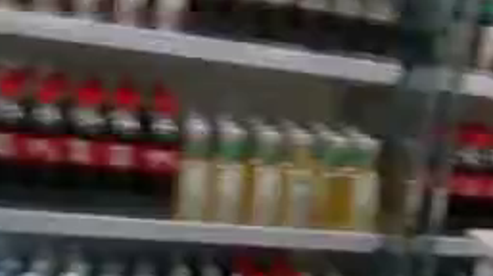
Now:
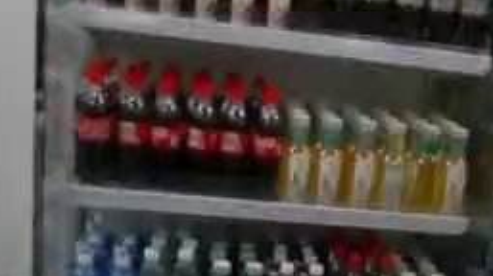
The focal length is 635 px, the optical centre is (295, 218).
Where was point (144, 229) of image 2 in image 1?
[29, 250]
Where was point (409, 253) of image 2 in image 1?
[319, 273]
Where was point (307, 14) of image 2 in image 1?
[203, 16]
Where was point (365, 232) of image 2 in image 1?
[273, 252]
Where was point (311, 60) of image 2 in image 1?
[215, 67]
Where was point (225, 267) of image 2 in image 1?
out of view
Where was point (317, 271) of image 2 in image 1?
out of view
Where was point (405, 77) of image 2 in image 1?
[315, 86]
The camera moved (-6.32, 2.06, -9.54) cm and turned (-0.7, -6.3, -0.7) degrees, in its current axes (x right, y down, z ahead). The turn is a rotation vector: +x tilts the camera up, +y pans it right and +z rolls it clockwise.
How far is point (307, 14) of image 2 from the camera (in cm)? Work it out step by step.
Match in image 1: (203, 16)
Lens distortion: small
Without the rotation = (203, 16) rotated by (0.7, 6.3, 0.7) degrees = (276, 9)
Disparity in x = 276 - 307 = -31 px
Pixels from centre = 276 - 295 = -19 px
Depth = (focal length * move right - pixels from centre * move ahead) / disparity = (635 * (-6.32) - (-19) * (-9.54)) / (-31) = (-4013.2 - 181.26) / (-31) = -4194.46 / (-31) = 135.3 cm
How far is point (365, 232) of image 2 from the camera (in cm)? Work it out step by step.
Match in image 1: (273, 252)
Lens distortion: small
Without the rotation = (273, 252) rotated by (0.7, 6.3, 0.7) degrees = (343, 244)
Disparity in x = 343 - 365 = -22 px
Pixels from centre = 343 - 295 = 48 px
Depth = (focal length * move right - pixels from centre * move ahead) / disparity = (635 * (-6.32) - 48 * (-9.54)) / (-22) = (-4013.2 - (-457.92)) / (-22) = -3555.28 / (-22) = 161.6 cm
